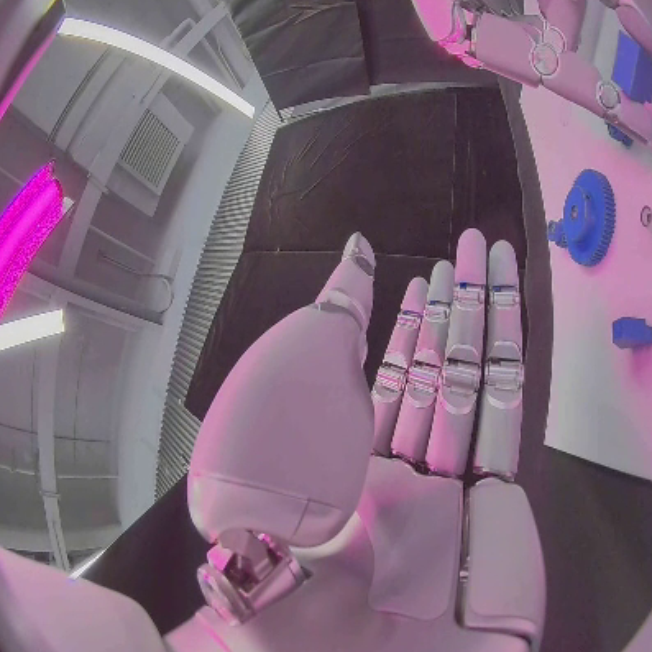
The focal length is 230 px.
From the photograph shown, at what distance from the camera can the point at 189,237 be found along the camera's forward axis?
1.63 meters

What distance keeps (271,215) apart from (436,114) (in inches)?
35.69

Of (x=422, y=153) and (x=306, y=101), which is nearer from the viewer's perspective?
(x=422, y=153)

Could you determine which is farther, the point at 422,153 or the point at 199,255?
the point at 199,255

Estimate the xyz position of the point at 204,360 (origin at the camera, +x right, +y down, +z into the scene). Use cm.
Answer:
(-69.3, 15.4, 115.5)

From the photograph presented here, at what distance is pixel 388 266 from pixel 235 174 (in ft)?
4.87

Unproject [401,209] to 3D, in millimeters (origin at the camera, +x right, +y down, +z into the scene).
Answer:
(277, -351, 750)

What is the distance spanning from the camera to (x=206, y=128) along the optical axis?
1.69 metres

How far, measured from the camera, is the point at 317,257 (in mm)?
899

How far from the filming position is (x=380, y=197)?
0.80 metres

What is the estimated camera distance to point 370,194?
82.8 centimetres

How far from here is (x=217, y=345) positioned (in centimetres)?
112.0

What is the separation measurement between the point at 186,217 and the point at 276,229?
3.870 feet

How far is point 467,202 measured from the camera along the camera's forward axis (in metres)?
0.63

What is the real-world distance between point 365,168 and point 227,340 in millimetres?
937

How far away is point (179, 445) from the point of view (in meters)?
1.26

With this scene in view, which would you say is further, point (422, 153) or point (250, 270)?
point (250, 270)
